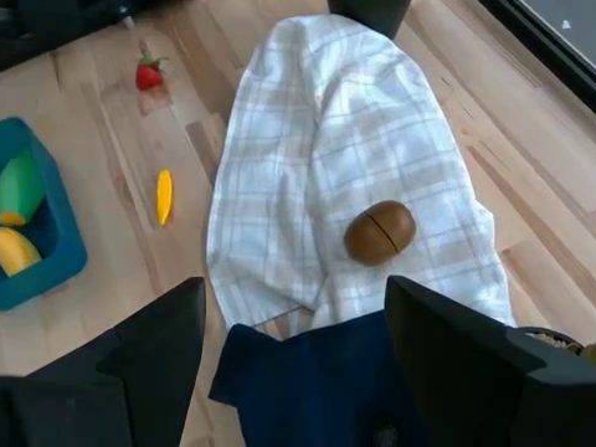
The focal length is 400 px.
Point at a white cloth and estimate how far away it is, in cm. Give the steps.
Position in the image: (342, 144)
Edges: (216, 177), (465, 167)
Apparent span = sqrt((465 - 216)**2 + (177 - 167)**2) = 249 px
True span ~ 25.8 cm
Distance = focal length * true span / apparent span = 400 * 25.8 / 249 = 41.4 cm
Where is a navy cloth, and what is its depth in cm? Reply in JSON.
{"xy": [313, 386], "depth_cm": 32.3}
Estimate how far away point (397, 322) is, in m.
0.097
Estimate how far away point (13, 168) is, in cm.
43.5
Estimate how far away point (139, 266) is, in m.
0.425
